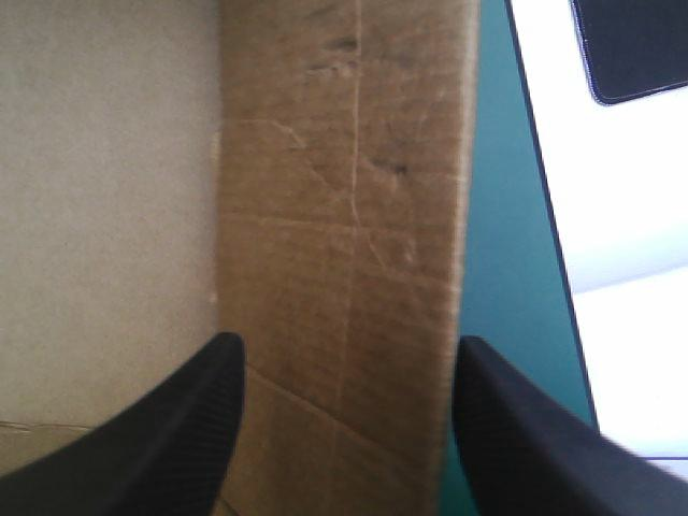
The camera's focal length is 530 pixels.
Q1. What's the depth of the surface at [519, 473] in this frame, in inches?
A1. 3.3

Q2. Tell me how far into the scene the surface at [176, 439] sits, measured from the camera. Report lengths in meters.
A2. 0.079

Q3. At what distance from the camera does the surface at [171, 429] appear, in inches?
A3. 3.1

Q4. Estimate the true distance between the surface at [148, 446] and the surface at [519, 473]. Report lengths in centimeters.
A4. 5.5

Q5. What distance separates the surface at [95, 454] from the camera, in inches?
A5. 2.8

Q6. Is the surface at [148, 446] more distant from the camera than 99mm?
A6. nope

